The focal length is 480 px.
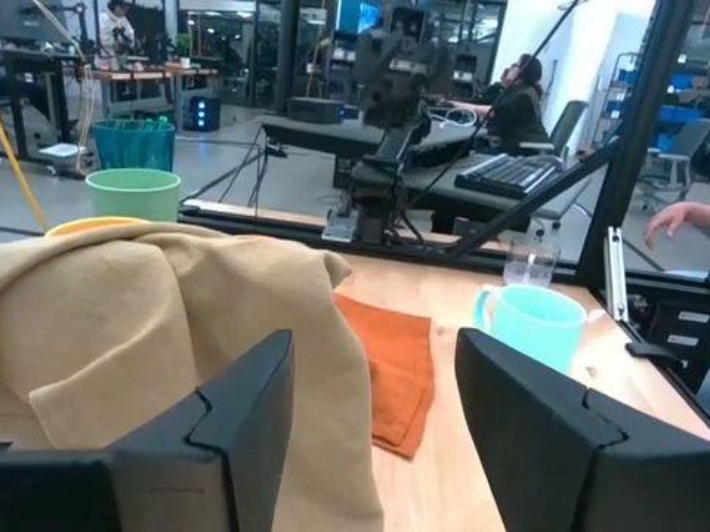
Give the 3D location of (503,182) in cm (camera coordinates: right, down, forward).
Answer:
(31.1, -17.6, 102.2)

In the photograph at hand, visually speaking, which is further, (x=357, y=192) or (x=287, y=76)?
(x=287, y=76)

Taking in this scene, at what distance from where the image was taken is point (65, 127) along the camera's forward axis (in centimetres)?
351.9

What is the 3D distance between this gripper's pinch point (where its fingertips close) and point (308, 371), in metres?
0.18

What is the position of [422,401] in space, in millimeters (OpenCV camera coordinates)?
(63, 129, 457)

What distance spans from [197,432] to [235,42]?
5101mm

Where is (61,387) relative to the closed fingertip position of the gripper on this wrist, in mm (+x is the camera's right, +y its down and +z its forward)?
(-138, 35, 99)

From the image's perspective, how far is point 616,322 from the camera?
69.0 cm

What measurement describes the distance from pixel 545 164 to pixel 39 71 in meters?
3.68

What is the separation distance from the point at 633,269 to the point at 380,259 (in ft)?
1.45

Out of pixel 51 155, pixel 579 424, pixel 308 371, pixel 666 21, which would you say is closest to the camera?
pixel 579 424

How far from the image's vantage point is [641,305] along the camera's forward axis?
807 mm

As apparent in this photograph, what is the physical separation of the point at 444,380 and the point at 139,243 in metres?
0.34

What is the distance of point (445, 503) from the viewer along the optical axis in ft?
1.17

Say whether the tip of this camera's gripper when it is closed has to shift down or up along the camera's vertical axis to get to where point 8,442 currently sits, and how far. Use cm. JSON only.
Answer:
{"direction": "down", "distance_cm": 8.9}

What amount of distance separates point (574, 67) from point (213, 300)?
415.5 cm

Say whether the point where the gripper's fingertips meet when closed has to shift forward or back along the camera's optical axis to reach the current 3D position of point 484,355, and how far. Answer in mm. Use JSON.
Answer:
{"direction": "back", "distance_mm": 19}

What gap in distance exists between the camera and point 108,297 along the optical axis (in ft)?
0.81

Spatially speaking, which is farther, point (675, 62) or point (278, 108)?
point (278, 108)

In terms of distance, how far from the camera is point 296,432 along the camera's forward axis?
0.951ft

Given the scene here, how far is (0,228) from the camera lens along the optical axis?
92.91 inches

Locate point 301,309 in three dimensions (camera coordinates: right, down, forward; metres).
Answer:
(-0.030, 0.024, 0.266)

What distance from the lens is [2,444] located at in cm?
28.5

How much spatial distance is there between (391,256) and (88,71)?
3609mm

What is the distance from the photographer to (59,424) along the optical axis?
0.21 metres

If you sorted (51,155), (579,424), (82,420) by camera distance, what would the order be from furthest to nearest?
(51,155) → (82,420) → (579,424)

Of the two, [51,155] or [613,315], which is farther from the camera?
[51,155]
